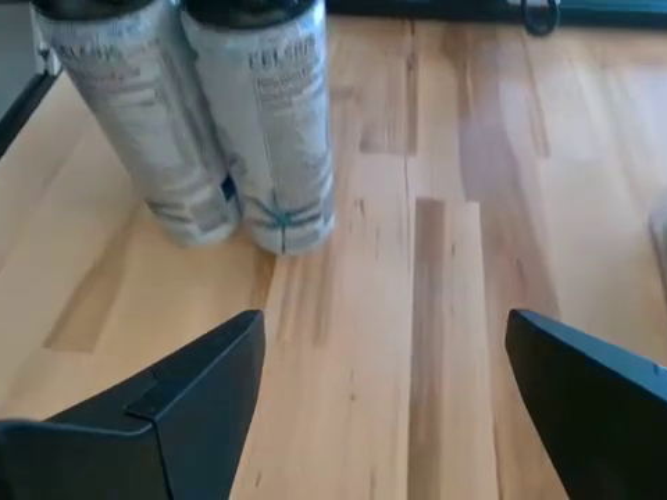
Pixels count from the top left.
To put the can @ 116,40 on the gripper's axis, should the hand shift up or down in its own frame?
up
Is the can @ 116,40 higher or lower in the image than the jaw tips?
higher
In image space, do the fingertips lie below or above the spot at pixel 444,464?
above
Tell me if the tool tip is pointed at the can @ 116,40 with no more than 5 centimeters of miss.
no
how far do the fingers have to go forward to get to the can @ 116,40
95 millimeters
